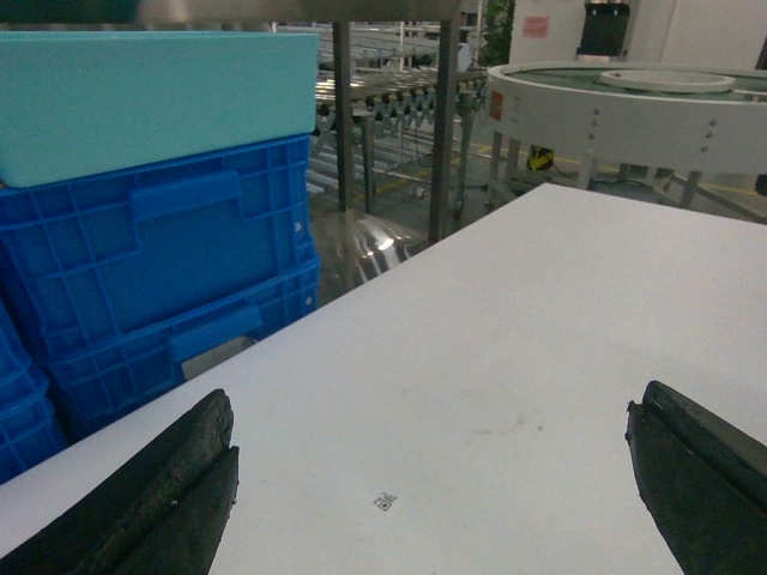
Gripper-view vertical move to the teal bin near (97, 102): up
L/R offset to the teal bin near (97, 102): left by 24.3 centimetres
